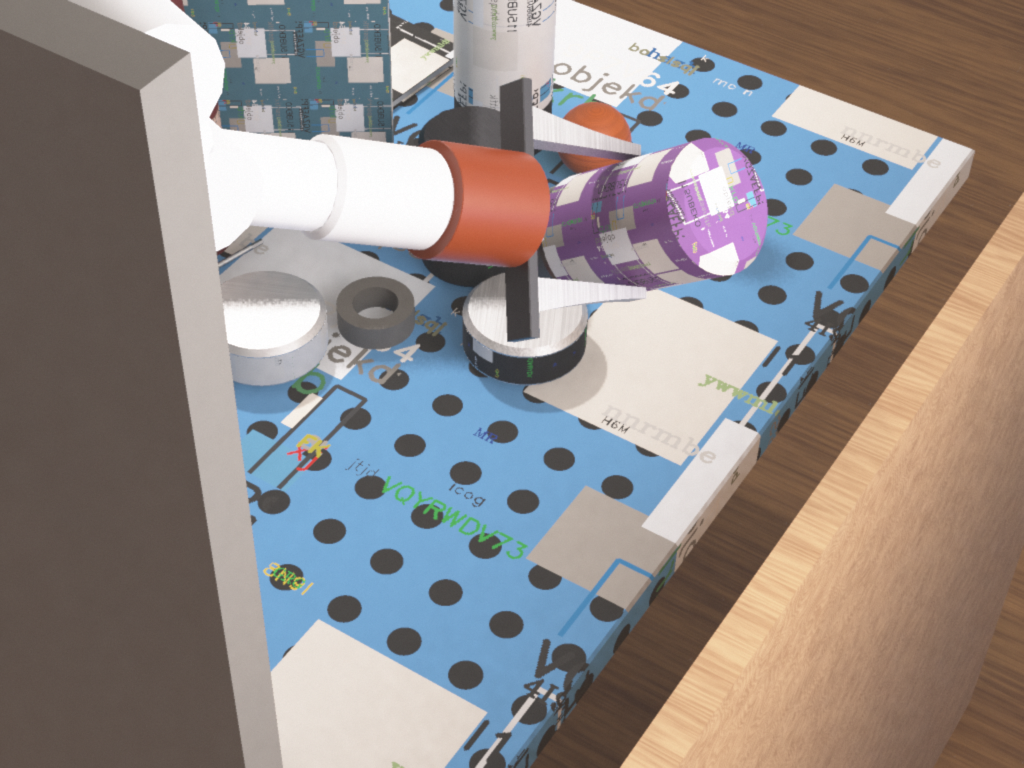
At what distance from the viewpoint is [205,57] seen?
0.662 m

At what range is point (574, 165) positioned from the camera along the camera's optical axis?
135.5 centimetres

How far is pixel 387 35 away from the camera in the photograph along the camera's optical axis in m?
1.251

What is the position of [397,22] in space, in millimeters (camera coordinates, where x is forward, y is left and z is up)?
(1505, 95, 300)

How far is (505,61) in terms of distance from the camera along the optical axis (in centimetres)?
132.5

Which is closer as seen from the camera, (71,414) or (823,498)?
(71,414)

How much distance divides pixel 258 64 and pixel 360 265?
0.159 m

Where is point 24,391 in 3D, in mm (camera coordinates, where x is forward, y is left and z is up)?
(597, 160, -2)

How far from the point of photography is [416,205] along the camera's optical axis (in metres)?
0.841

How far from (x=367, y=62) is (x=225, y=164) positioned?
51.6 cm

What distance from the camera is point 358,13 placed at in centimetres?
123.7

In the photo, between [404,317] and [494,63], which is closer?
[404,317]

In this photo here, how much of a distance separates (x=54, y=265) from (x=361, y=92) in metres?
0.767

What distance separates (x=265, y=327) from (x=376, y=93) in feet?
0.648

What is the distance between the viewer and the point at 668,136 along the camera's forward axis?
55.83 inches

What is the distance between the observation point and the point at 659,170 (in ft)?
2.965

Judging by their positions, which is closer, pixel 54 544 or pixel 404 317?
pixel 54 544
